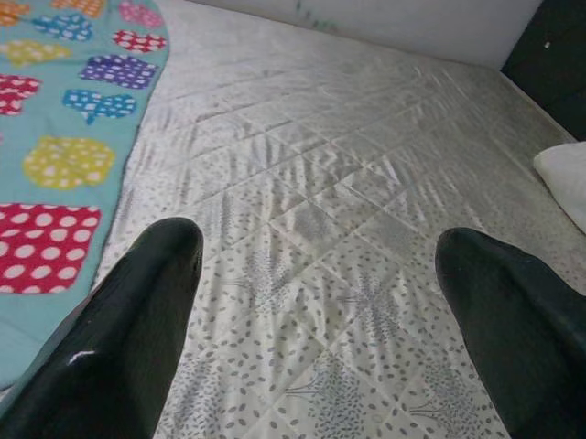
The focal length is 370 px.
Relative to the camera, is the spot at pixel (x=484, y=305) farther off than the spot at pixel (x=254, y=388)? No
How far from the camera would you say the spot at pixel (x=392, y=108) is? About 967 mm
the spot at pixel (x=314, y=134) vs the spot at pixel (x=390, y=269), which is further away The spot at pixel (x=314, y=134)
Which lies at a shorter distance from the camera: the spot at pixel (x=415, y=209) or the spot at pixel (x=309, y=59)? The spot at pixel (x=415, y=209)
Quick check: how far is the spot at pixel (x=415, y=209) from the spot at pixel (x=392, y=108)? About 404 mm
how far apart the spot at pixel (x=314, y=134) and the spot at pixel (x=309, y=59) About 408 mm
